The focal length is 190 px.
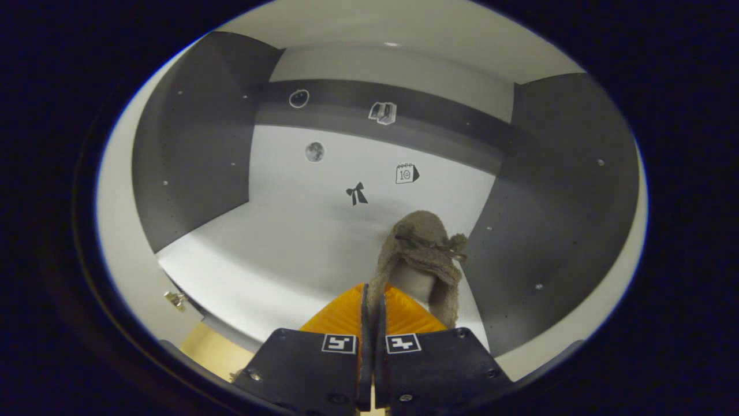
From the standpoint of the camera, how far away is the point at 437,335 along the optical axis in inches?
2.54

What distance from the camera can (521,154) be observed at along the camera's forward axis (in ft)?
0.685

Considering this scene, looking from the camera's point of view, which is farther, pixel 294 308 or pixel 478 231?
pixel 478 231

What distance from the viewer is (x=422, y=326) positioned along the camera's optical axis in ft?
0.271

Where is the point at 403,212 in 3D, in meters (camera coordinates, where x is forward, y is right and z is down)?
(0.354, 0.063, 0.001)

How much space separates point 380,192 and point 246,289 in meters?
0.289

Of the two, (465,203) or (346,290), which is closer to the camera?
(346,290)

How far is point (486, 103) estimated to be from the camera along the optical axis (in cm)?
23.8

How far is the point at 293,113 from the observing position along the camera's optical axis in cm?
29.5

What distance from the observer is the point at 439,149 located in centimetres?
29.6

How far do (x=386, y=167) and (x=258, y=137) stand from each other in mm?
290

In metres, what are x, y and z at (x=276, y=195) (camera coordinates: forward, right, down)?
(0.373, -0.209, -0.044)

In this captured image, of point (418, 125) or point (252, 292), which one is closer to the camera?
point (252, 292)

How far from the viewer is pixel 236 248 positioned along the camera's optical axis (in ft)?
0.795

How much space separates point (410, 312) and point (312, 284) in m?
0.173

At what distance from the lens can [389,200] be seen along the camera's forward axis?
348mm

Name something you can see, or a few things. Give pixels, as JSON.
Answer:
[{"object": "brown shoe", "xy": [424, 254]}]

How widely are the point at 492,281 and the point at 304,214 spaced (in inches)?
15.13
